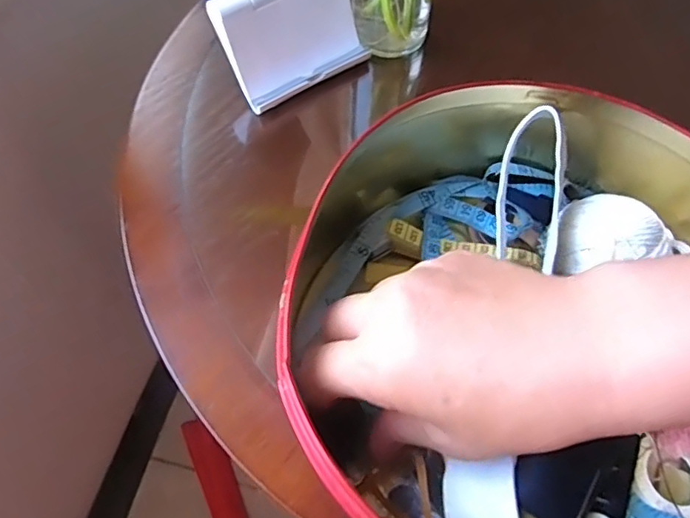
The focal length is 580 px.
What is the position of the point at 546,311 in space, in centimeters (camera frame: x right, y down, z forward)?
(6.4, 1.6, 18.3)

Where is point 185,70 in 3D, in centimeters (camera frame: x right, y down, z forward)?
(-12.0, -14.3, 43.7)

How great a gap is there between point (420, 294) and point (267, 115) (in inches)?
9.70

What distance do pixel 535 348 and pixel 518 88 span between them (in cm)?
14.1

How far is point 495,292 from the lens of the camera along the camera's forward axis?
0.639 ft

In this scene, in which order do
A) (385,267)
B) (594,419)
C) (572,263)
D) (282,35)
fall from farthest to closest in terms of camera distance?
(282,35), (385,267), (572,263), (594,419)

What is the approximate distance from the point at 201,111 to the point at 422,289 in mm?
253

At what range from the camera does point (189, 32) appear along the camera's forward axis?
1.466 feet

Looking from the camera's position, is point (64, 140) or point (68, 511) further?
point (68, 511)

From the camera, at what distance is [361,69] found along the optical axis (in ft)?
1.39

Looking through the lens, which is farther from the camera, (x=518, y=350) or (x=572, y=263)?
(x=572, y=263)

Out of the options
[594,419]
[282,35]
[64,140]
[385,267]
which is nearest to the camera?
[594,419]

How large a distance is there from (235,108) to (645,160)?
0.847 ft

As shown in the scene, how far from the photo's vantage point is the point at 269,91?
0.39m

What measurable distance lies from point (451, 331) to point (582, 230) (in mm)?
116

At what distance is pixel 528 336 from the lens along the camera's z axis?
0.18 m

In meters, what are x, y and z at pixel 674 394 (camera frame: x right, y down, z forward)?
(0.094, 0.038, 0.164)

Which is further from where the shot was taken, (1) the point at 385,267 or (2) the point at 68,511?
(2) the point at 68,511

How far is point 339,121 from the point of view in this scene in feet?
1.41

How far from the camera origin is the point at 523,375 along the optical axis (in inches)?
6.93

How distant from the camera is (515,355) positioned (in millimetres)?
179

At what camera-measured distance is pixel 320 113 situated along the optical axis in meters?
0.42

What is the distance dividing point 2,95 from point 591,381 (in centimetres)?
47.9
